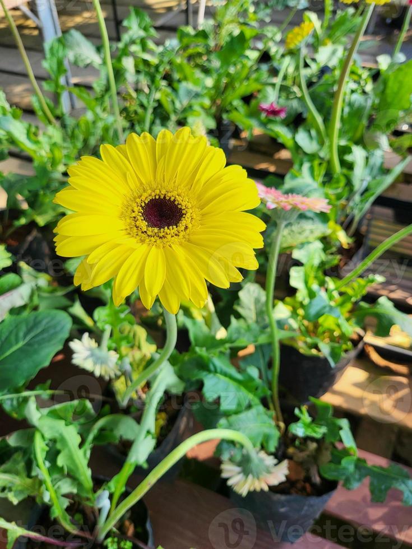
Input: How far apart, point to point, are the green flower stem at [271, 317] and the pink gerbera flower at [291, 200]? [centimeters]
Output: About 12.5cm.
Input: Which is closer to the camera if you compare the green flower stem at [271, 317] and the pink gerbera flower at [291, 200]?
Output: The pink gerbera flower.
Input: Is the green leaf at [69, 452] farther from the camera than the yellow petal at [88, 224]? Reply YES or NO.
Output: YES.
Input: What's the distance between the yellow petal at [88, 224] and the green leaf at [69, 452]? [centimeters]
Output: About 20.3cm.
